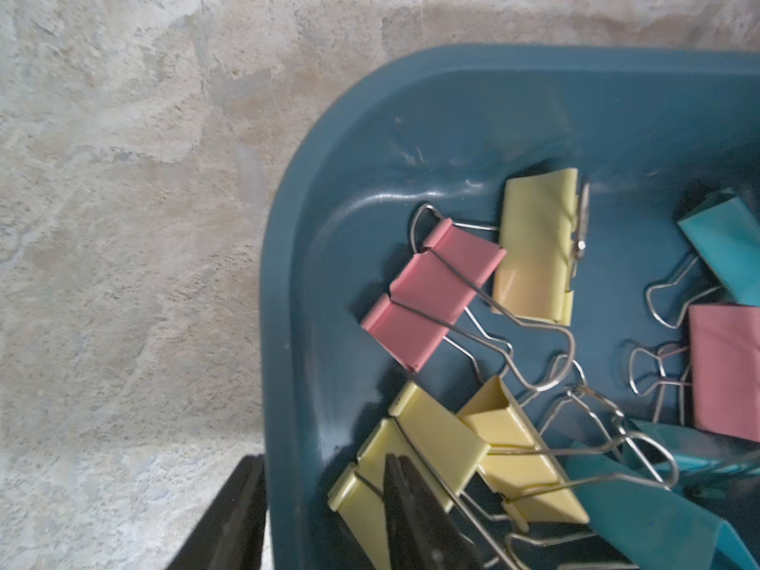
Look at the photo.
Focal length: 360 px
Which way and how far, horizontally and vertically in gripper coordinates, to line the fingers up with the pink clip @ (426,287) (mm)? Right 32 millimeters and up 20 millimeters
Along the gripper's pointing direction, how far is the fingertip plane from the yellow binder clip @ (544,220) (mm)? 55 millimeters
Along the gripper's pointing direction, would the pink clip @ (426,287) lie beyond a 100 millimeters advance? No
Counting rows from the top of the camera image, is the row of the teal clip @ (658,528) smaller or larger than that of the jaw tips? Larger
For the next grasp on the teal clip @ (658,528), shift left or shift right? Right
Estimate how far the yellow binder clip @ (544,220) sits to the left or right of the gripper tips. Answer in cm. Right 7.3 centimeters
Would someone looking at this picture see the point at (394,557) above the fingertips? No
